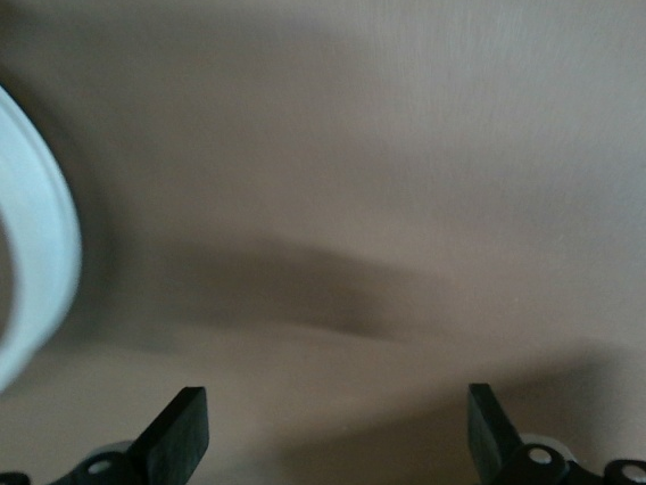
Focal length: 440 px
Using the gripper's own axes, the move from the fingertips to the white C-shaped strip is 10.0 cm left, 6.7 cm up and 1.2 cm back.
